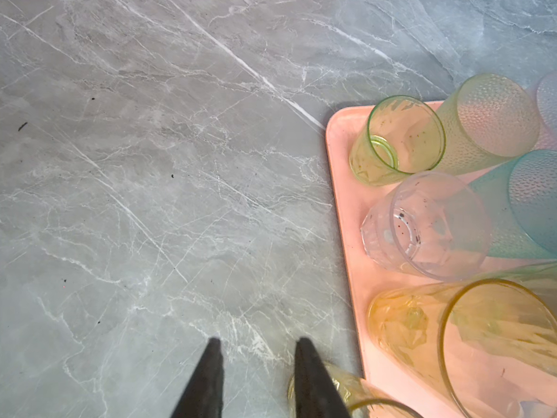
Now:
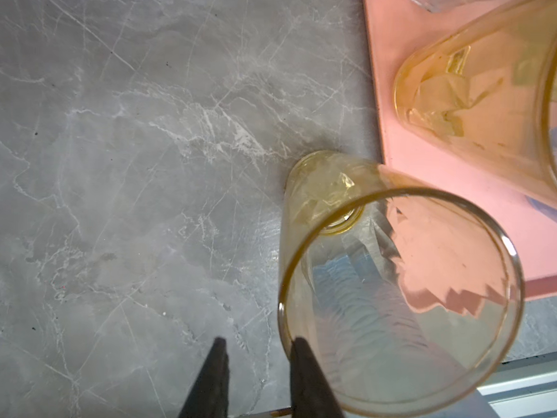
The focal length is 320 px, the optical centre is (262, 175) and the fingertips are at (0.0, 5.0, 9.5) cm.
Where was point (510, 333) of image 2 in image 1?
out of view
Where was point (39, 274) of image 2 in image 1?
out of view
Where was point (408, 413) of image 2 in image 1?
out of view
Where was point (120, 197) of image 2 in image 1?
[150, 387]
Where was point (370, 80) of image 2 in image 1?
[351, 309]
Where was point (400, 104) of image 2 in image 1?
[372, 331]
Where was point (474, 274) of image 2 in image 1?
out of view
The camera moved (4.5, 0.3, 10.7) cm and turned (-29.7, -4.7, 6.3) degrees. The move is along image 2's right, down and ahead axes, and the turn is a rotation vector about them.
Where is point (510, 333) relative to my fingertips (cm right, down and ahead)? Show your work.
Same point in image 1: out of view, so can't triangulate
Depth by eye ≈ 10.9 cm
Right of the camera ≈ 8.5 cm
Down from the camera ≈ 5.0 cm
From the fingertips = (right, down, depth) - fingertips = (8.5, 5.0, 10.9) - (0.0, 5.0, 9.5) = (8.5, 0.0, 1.4) cm
Is that point where the fingertips would close? no
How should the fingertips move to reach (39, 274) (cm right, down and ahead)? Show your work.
Same point in image 1: out of view, so can't triangulate
Depth by eye ≈ 26.2 cm
Right of the camera ≈ -18.2 cm
Down from the camera ≈ 7.6 cm
From the fingertips = (right, down, depth) - fingertips = (-18.2, 7.6, 26.2) - (0.0, 5.0, 9.5) = (-18.2, 2.6, 16.7) cm
Is that point where the fingertips would close? no
